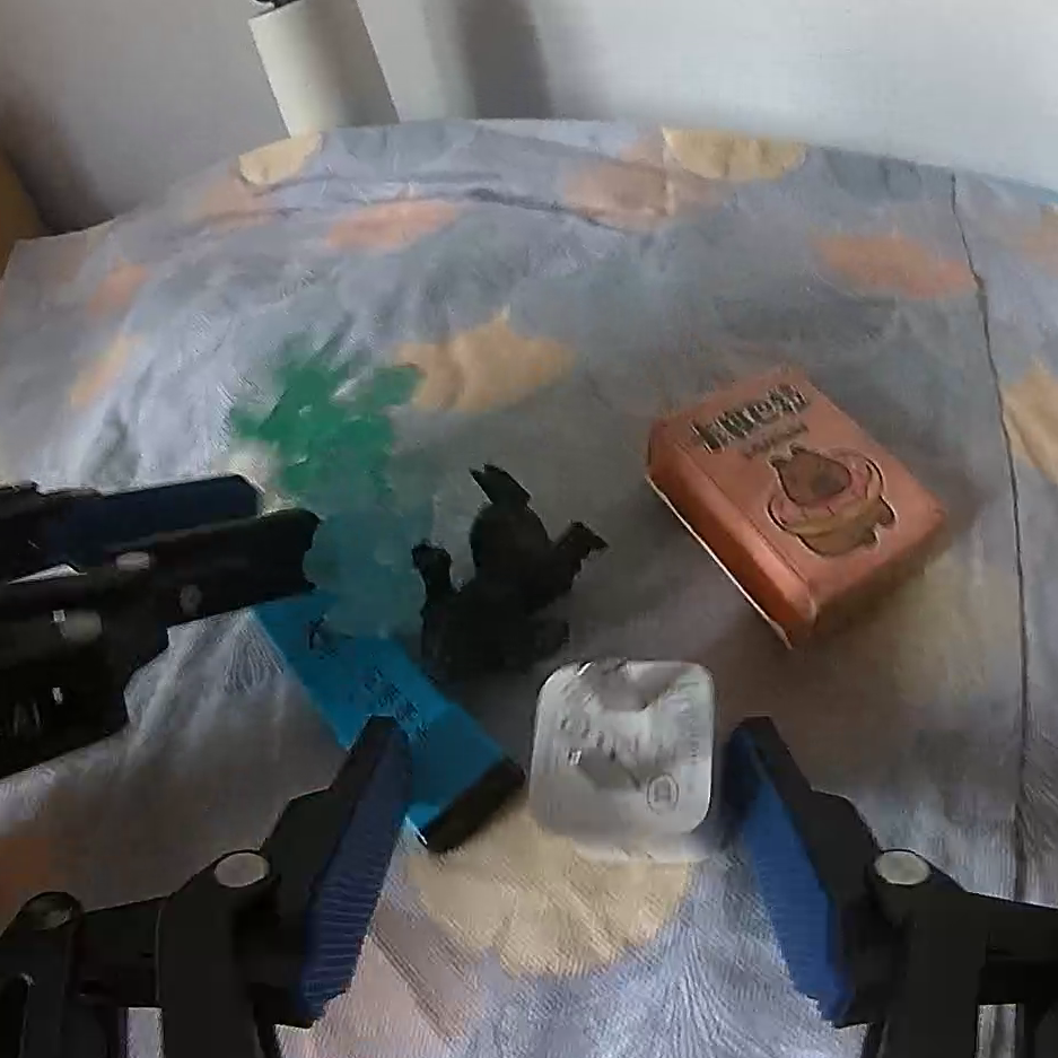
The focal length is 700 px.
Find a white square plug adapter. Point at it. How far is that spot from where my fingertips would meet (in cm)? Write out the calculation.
Where the fingertips would meet: pixel (566, 741), depth ≈ 12.9 cm
White square plug adapter: pixel (628, 760), depth ≈ 9.7 cm
Forward = object depth − fingertip depth = 9.7 − 12.9 = -3.2 cm
Right of the fingertips ≈ 0.9 cm
Down from the fingertips ≈ -0.6 cm
Distance = √(forward² + right² + down²) = √((-3.2)² + 0.9² + (-0.6)²) = 3.4 cm
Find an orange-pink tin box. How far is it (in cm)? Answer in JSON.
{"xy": [792, 500], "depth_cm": 13.2}
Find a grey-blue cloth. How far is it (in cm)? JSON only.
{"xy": [669, 1031], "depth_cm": 9.7}
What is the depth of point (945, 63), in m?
0.214
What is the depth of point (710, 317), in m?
0.201
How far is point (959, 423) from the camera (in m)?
0.161
